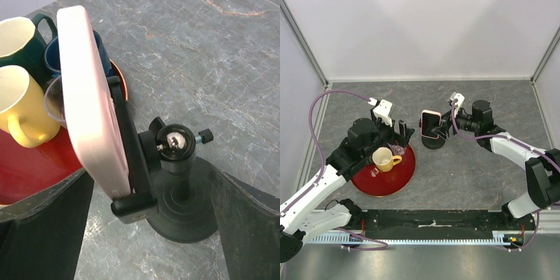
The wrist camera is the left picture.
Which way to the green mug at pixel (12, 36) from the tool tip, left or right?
Left, I think.
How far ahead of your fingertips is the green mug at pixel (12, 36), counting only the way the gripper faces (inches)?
10.1 in from the fingertips.
